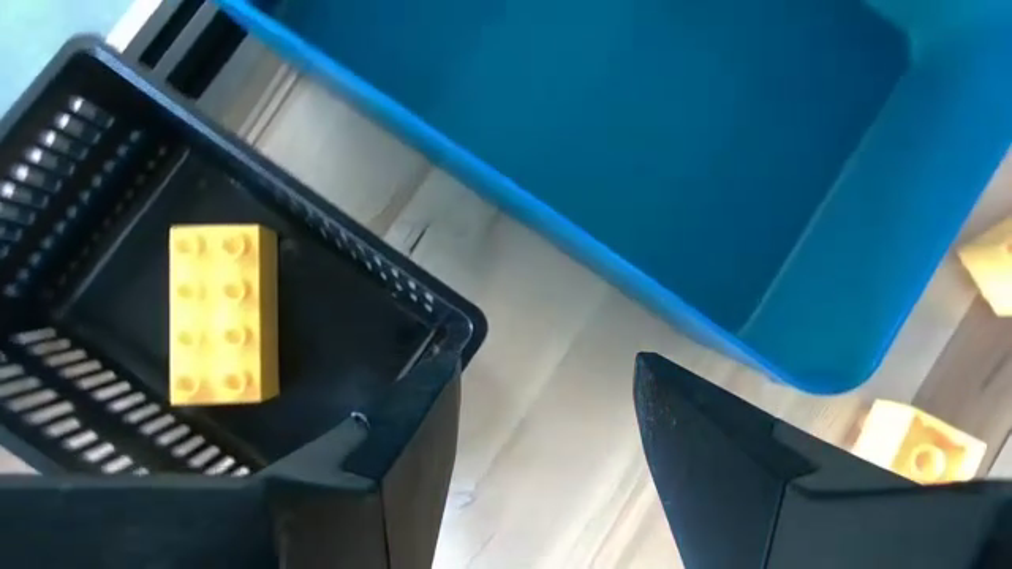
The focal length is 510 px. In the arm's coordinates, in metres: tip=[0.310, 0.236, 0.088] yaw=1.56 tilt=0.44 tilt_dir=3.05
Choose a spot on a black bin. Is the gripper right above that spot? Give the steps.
Black bin: pixel (95, 206)
Going straight down, the gripper lands at: (526, 357)
Gap right in the picture: about -0.160 m
Gap up in the picture: about 0.057 m
Picture right, in the arm's axes = (cos(yaw), sin(yaw)) = (cos(1.56), sin(1.56)) = (0.011, 1.000)
Picture up, in the arm's axes = (-sin(yaw), cos(yaw)) = (-1.000, 0.011)
Move = gap right * picture right + gap up * picture up = -0.160 * (0.011, 1.000) + 0.057 * (-1.000, 0.011) = (-0.059, -0.159) m
New position = tip + move = (0.310, 0.236) + (-0.059, -0.159) = (0.251, 0.077) m
Length of the move = sqrt((-0.059)^2 + (-0.159)^2) = 0.170 m
Lined up (within 0.02 m)? 0.170 >= 0.02, so no
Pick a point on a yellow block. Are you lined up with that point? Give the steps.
Yellow block: pixel (222, 310)
Going straight down, the gripper lands at: (526, 357)
Gap right in the picture: about -0.111 m
Gap up in the picture: about 0.019 m
Picture right, in the arm's axes = (cos(yaw), sin(yaw)) = (cos(1.56), sin(1.56)) = (0.011, 1.000)
Picture up, in the arm's axes = (-sin(yaw), cos(yaw)) = (-1.000, 0.011)
Move = gap right * picture right + gap up * picture up = -0.111 * (0.011, 1.000) + 0.019 * (-1.000, 0.011) = (-0.020, -0.111) m
New position = tip + move = (0.310, 0.236) + (-0.020, -0.111) = (0.290, 0.125) m
Length of the move = sqrt((-0.020)^2 + (-0.111)^2) = 0.113 m
Lined up (within 0.02 m)? 0.113 >= 0.02, so no
